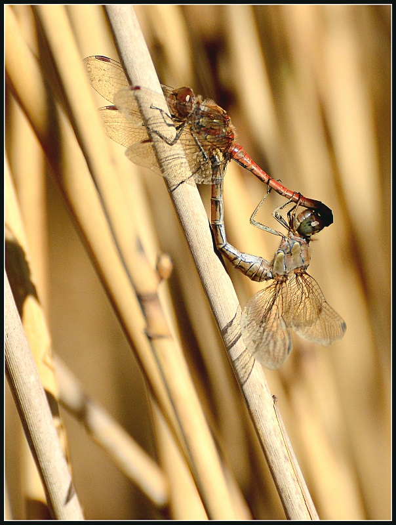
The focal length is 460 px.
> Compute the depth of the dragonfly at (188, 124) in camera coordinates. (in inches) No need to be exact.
about 3 in
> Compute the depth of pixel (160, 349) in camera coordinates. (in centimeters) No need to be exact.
about 8 cm
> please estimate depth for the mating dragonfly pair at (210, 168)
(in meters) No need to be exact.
about 0.07 m
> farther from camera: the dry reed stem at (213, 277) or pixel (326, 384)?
pixel (326, 384)
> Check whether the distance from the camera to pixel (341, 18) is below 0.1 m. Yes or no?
yes
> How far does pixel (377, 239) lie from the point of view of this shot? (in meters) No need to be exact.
about 0.09 m
